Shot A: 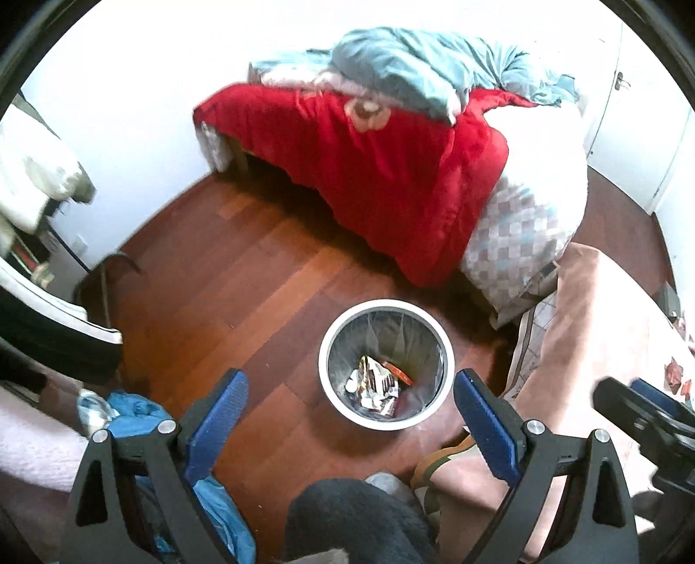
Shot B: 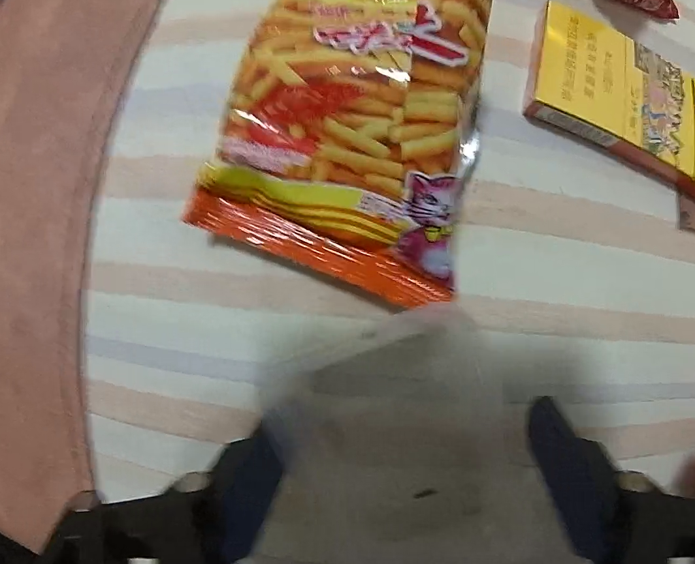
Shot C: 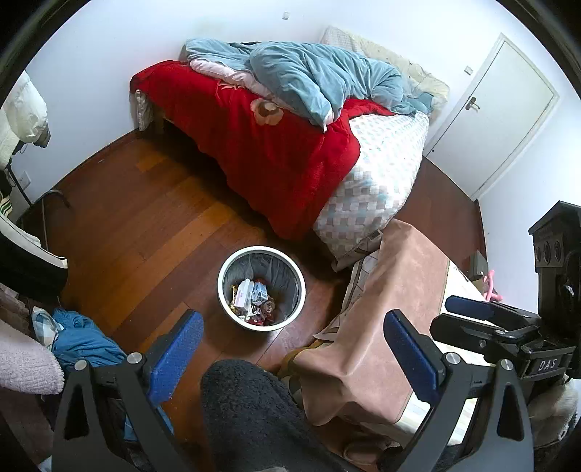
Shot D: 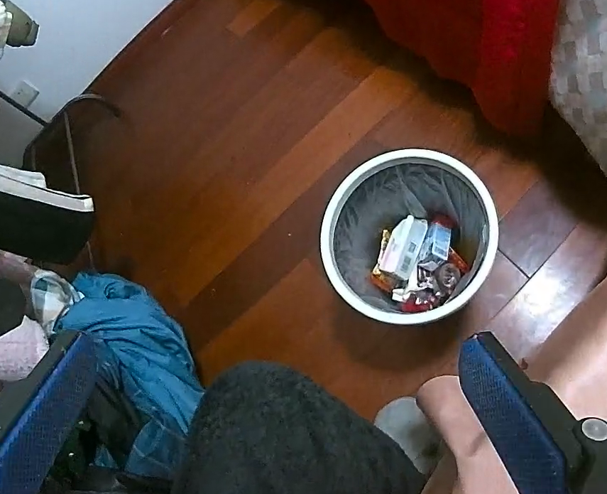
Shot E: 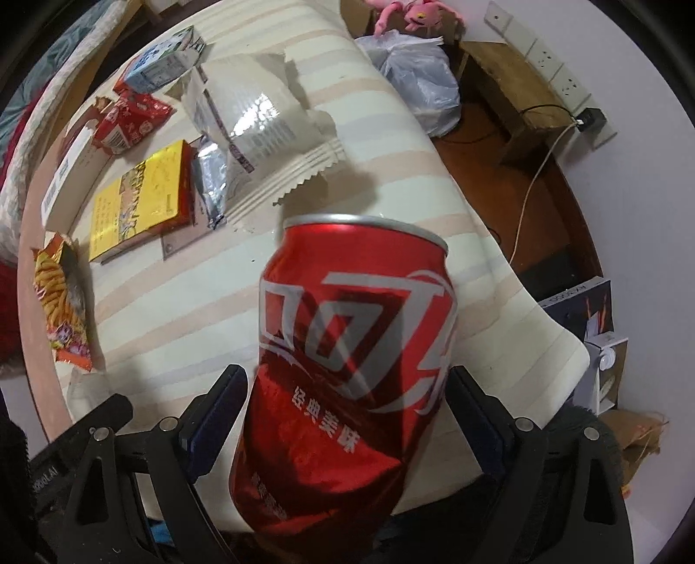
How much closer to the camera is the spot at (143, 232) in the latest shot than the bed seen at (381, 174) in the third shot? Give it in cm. 52.5
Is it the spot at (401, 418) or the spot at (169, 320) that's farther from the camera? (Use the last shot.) spot at (169, 320)
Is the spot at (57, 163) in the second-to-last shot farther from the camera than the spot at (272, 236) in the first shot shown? yes
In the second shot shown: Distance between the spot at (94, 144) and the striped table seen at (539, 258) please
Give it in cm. 25.3
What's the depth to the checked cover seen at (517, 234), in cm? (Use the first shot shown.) 47.1
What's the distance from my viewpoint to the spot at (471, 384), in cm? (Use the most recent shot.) 8.4
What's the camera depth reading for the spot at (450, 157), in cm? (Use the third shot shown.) 194.3
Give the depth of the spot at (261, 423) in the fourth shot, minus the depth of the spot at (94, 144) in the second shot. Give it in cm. 16.8
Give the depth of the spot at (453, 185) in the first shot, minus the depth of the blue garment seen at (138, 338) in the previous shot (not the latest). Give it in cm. -25.7
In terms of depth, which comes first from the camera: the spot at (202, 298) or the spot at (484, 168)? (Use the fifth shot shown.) spot at (202, 298)
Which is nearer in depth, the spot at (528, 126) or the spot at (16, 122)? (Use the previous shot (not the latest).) spot at (528, 126)
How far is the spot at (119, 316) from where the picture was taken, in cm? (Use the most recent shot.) 12.8
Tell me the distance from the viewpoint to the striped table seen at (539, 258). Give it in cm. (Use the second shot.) 18.0
